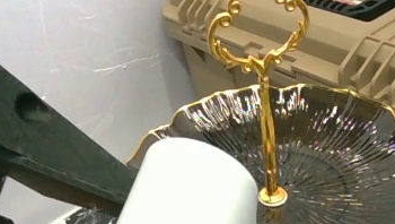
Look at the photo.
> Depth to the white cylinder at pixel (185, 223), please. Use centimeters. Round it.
about 10 cm
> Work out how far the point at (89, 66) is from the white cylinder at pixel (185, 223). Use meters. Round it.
about 0.59 m
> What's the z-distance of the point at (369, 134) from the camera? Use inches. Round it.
about 11 in
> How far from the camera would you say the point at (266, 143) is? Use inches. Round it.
about 10 in
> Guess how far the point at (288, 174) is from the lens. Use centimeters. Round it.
about 28 cm
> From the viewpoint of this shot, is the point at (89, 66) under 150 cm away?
yes
